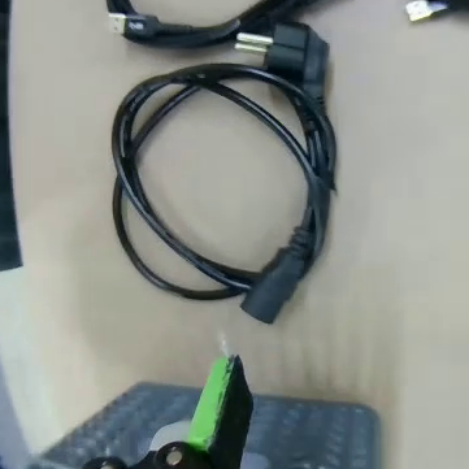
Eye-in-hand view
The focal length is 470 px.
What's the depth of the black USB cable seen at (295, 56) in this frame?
Approximately 0.249 metres
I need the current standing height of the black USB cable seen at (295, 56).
Approximately 0.038 metres
